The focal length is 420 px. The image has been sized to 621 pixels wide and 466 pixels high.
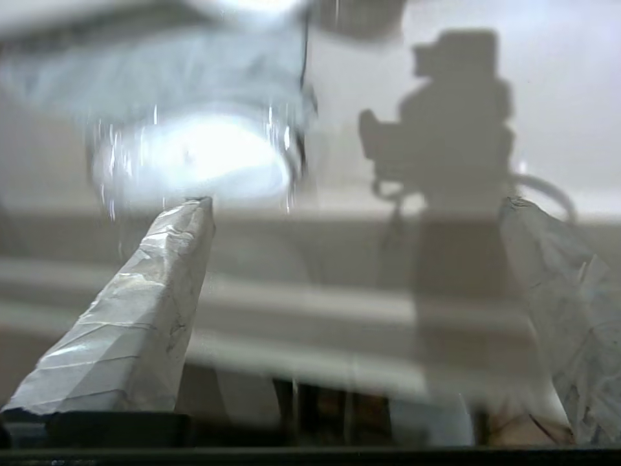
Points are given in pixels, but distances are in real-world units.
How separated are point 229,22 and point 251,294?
246 millimetres

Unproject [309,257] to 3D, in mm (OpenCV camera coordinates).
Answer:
(-1, 25, 413)

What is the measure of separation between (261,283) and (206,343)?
81 mm

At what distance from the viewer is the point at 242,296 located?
1.223ft

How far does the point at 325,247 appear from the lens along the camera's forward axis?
16.72 inches

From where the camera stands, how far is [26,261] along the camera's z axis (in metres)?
0.512

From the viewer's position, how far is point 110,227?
0.559 meters

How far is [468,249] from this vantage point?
14.96 inches

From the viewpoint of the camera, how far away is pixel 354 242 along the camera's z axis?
1.388ft

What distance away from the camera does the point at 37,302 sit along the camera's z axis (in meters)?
0.427

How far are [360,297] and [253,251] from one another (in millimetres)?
137

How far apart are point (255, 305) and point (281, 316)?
30mm

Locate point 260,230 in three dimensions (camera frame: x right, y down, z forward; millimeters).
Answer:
(-56, -3, 473)

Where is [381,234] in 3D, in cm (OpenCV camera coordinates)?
(7.3, 0.2, 42.8)

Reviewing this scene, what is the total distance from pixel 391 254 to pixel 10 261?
18.25 inches

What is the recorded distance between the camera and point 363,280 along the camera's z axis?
0.370m

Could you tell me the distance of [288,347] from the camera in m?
0.312

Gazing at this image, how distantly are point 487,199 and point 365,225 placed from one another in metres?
0.124
